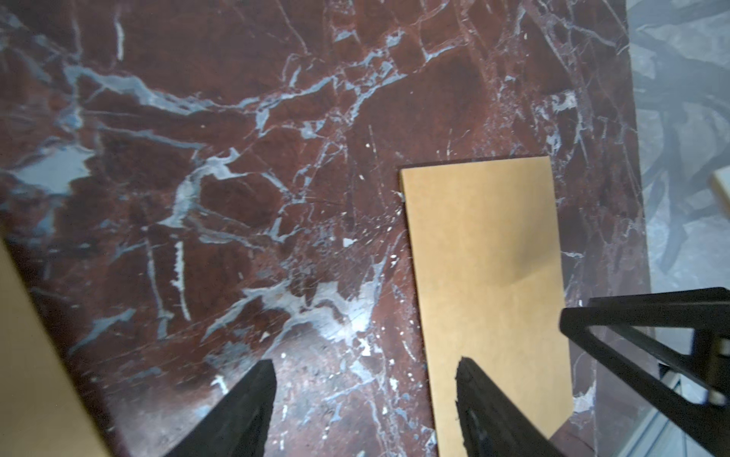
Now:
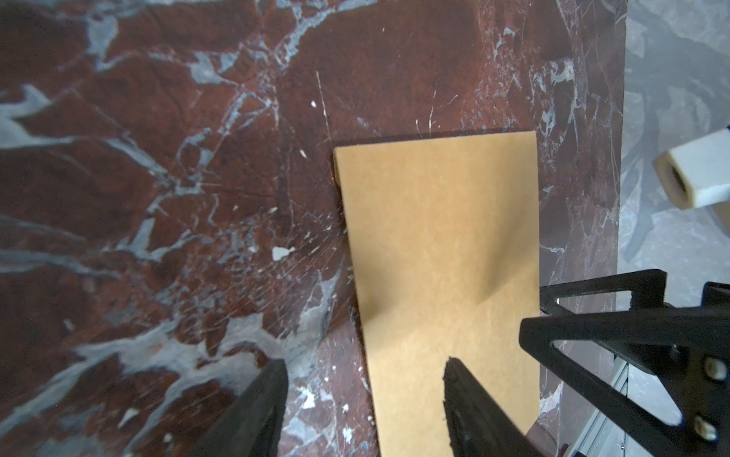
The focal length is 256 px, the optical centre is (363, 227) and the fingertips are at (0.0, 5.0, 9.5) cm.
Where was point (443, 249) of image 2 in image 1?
[476, 242]
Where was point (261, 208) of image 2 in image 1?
[337, 212]
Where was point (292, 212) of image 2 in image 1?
[355, 215]
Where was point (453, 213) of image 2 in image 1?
[482, 216]
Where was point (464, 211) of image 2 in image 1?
[491, 215]
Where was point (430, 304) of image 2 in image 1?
[466, 283]
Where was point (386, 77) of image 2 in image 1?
[414, 123]
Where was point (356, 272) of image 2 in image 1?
[414, 254]
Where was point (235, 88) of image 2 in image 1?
[323, 140]
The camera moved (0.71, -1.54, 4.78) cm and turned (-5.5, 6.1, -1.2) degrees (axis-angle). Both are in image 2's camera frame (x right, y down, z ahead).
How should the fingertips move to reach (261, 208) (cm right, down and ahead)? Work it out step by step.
Same point in image 1: (337, 212)
Lens distortion: small
With the camera's turn undone = (337, 212) rotated by (5.5, -6.1, 1.2) degrees = (309, 186)
Parallax in x = 309 - 261 = 48 px
Pixels from centre = 309 - 363 = -54 px
Depth = (focal length × move right - pixels from centre × move ahead) / parallax = (256 × 0.71 - (-54) × 4.78) / 48 = (181.76 - (-258.12)) / 48 = 439.88 / 48 = 9.2 cm
Right of the camera = (x - centre x) × depth / focal length = (261 - 363) × 9.2 / 256 = -3.7 cm
Down from the camera = (y - centre y) × depth / focal length = (208 - 227) × 9.2 / 256 = -0.7 cm
Offset = (right, down, depth) - fingertips = (-3.7, -0.7, 9.2) - (0.0, 5.0, 9.5) = (-3.7, -5.7, -0.3) cm
Between the fingers? no
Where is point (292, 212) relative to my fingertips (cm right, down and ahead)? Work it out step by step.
Same point in image 1: (355, 215)
Lens distortion: small
With the camera's turn undone = (355, 215) rotated by (5.5, -6.1, 1.2) degrees = (328, 189)
Parallax in x = 328 - 292 = 36 px
Pixels from centre = 328 - 363 = -35 px
Depth = (focal length × move right - pixels from centre × move ahead) / parallax = (256 × 0.71 - (-35) × 4.78) / 36 = (181.76 - (-167.3)) / 36 = 349.06 / 36 = 9.7 cm
Right of the camera = (x - centre x) × depth / focal length = (292 - 363) × 9.7 / 256 = -2.7 cm
Down from the camera = (y - centre y) × depth / focal length = (212 - 227) × 9.7 / 256 = -0.6 cm
Offset = (right, down, depth) - fingertips = (-2.7, -0.6, 9.7) - (0.0, 5.0, 9.5) = (-2.7, -5.6, 0.2) cm
Between the fingers? no
